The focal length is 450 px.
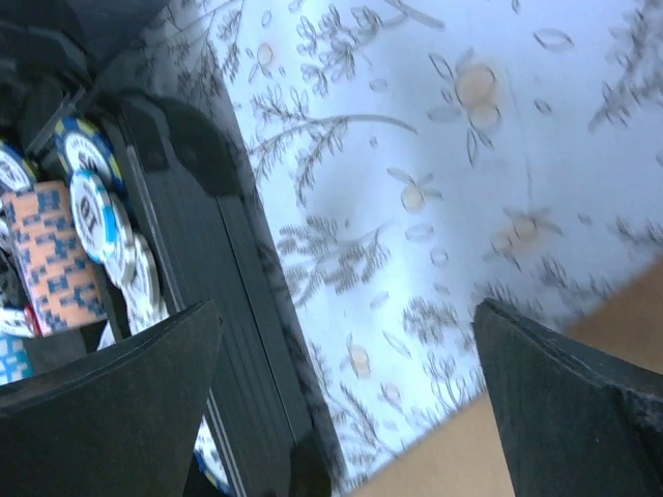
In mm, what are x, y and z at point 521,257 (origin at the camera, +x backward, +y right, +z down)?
(-137, 59, 3)

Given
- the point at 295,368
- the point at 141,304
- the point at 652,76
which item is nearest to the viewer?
the point at 652,76

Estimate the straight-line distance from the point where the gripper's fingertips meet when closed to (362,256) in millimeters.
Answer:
34

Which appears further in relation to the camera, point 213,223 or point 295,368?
point 295,368

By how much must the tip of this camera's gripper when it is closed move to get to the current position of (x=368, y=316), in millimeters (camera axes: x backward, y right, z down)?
(-33, 10, 8)

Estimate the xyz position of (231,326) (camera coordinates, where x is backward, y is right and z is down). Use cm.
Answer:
(-18.8, -4.1, 3.3)

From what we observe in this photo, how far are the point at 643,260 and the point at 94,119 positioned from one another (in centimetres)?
19.9

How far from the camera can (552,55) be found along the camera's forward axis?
0.394 ft

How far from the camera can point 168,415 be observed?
10.8 centimetres

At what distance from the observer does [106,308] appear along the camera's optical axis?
217 millimetres

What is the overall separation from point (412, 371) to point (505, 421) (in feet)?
0.185

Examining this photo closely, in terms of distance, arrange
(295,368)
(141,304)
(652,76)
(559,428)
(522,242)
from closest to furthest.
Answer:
(559,428)
(652,76)
(522,242)
(141,304)
(295,368)

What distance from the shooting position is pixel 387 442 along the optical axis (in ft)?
0.621

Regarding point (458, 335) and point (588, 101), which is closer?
point (588, 101)

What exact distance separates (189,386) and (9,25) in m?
0.134

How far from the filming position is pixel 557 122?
123 millimetres

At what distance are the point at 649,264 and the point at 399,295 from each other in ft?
0.268

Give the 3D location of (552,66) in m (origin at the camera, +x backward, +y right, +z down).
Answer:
(-0.121, 0.061, -0.050)

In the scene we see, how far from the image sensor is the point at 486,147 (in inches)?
5.40

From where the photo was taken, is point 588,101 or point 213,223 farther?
point 213,223

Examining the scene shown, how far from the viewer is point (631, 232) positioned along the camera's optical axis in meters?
0.117

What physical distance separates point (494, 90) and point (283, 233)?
10.8cm

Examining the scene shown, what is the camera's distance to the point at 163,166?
181 millimetres

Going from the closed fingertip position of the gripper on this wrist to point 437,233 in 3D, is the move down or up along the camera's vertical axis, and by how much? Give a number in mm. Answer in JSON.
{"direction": "up", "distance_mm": 25}

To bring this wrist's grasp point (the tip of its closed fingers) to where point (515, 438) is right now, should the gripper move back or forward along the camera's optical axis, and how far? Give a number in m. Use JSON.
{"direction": "back", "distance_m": 0.038}

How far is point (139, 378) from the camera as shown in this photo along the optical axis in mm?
93

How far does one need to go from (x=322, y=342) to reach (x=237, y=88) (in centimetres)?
12.0
